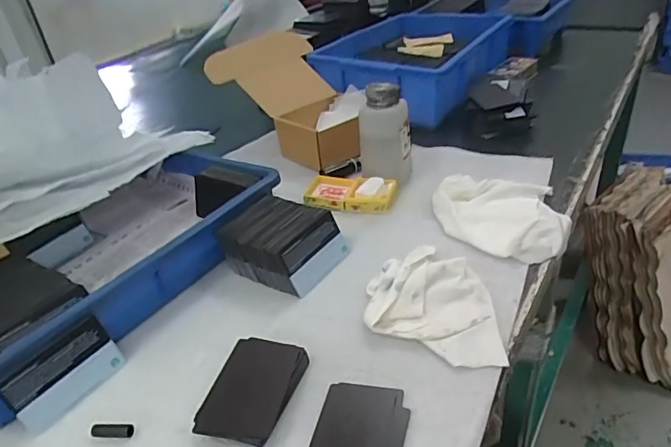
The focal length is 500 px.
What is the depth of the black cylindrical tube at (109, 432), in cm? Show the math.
Opposite edges: (90, 431), (134, 431)
Physical size ≈ 3.4 cm
Size in the image = 134 - 90 = 44 px
Distance from the camera = focal length · physical size / size in the image = 500 · 3.4 / 44 = 38.6 cm
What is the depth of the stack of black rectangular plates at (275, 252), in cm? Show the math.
Opposite edges: (249, 279), (323, 208)
Physical size ≈ 10.8 cm
Size in the image = √((323 - 249)² + (279 - 208)²) = 103 px
Distance from the camera = focal length · physical size / size in the image = 500 · 10.8 / 103 = 52.4 cm
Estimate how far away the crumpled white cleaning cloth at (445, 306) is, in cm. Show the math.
Opposite edges: (366, 292), (506, 354)
Physical size ≈ 13.9 cm
Size in the image = √((506 - 366)² + (354 - 292)²) = 153 px
Distance from the camera = focal length · physical size / size in the image = 500 · 13.9 / 153 = 45.4 cm
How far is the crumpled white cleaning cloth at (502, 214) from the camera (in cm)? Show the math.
Opposite edges: (432, 208), (571, 228)
Physical size ≈ 15.9 cm
Size in the image = √((571 - 432)² + (228 - 208)²) = 140 px
Distance from the camera = focal length · physical size / size in the image = 500 · 15.9 / 140 = 56.8 cm
